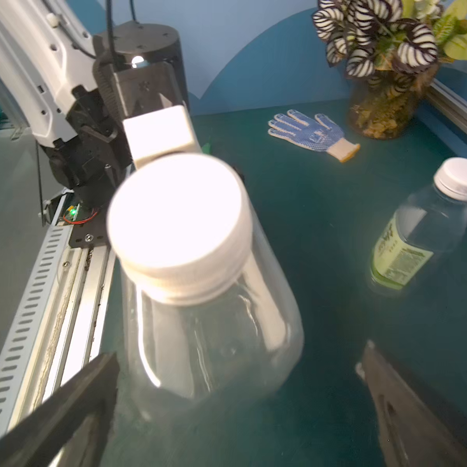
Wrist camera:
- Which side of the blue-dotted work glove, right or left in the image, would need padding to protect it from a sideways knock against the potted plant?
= right
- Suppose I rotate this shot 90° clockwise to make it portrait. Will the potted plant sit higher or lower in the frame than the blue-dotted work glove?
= lower
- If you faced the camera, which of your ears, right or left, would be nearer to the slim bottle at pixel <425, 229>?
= left
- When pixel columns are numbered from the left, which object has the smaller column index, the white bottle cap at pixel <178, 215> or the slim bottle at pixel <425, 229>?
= the white bottle cap
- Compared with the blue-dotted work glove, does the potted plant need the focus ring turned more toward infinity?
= no
